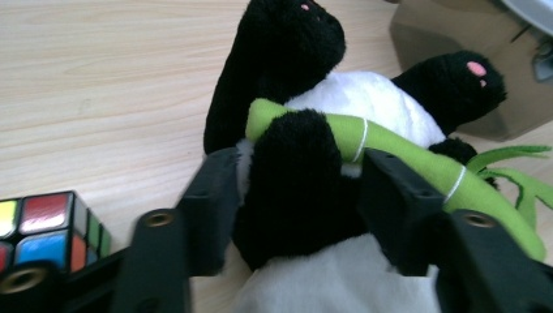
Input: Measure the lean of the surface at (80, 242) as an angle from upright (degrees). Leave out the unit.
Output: 3
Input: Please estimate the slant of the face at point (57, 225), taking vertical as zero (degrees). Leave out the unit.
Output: 87
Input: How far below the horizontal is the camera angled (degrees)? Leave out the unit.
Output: 54
